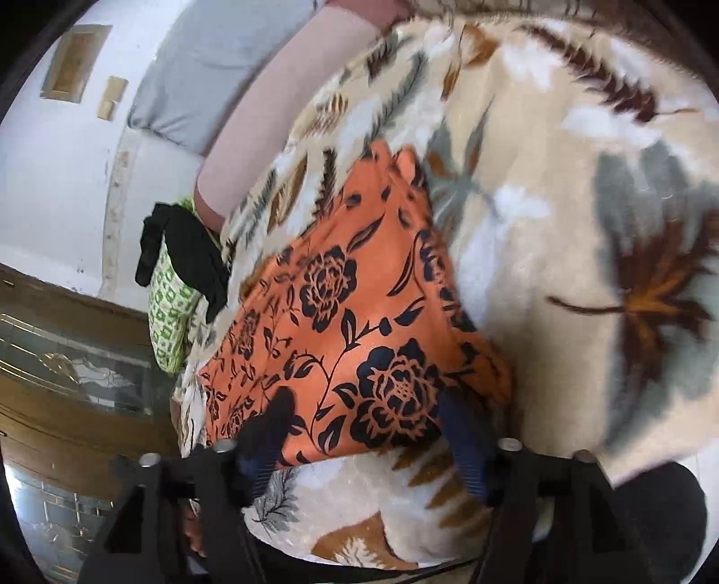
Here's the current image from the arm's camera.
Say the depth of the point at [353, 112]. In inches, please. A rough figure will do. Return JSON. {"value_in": 15}
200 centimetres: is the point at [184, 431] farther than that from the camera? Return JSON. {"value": false}
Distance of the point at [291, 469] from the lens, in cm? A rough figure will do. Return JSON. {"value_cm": 24}
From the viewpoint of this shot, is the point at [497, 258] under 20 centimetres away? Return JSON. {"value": true}
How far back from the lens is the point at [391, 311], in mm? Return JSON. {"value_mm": 169}
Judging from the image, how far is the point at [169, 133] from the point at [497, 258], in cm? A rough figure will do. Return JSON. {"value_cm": 93}
